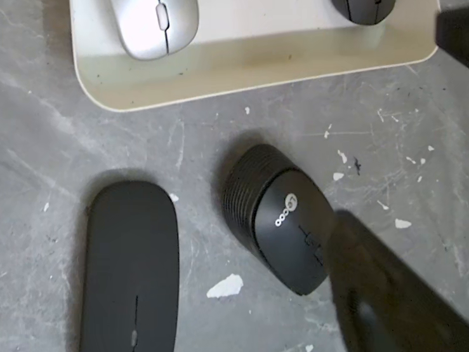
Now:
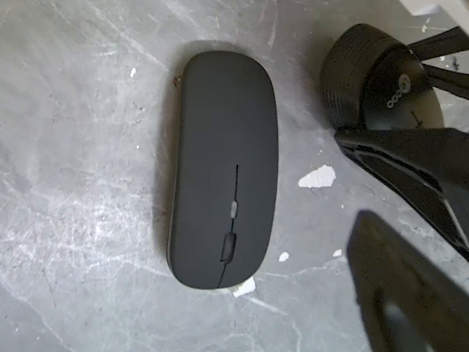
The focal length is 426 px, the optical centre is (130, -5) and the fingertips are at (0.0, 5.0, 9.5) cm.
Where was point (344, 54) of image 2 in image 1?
[242, 174]
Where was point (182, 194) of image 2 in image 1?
[87, 320]
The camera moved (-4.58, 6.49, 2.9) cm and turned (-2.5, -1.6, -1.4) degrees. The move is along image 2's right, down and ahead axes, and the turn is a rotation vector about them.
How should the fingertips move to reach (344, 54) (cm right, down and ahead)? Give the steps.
In image 1: (242, 174)
Lens distortion: small, but non-square pixels can throw off triangulation
Depth by eye ≈ 25.1 cm
Right of the camera ≈ 12.6 cm
Down from the camera ≈ 3.2 cm
From the fingertips = (right, down, depth) - fingertips = (12.6, 3.2, 25.1) - (0.0, 5.0, 9.5) = (12.6, -1.8, 15.6) cm
Between the fingers? no
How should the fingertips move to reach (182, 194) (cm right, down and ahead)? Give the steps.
In image 1: (87, 320)
Lens distortion: small, but non-square pixels can throw off triangulation
Depth by eye ≈ 20.6 cm
Right of the camera ≈ 2.5 cm
Down from the camera ≈ 9.0 cm
From the fingertips = (right, down, depth) - fingertips = (2.5, 9.0, 20.6) - (0.0, 5.0, 9.5) = (2.5, 4.0, 11.1) cm
Between the fingers? no
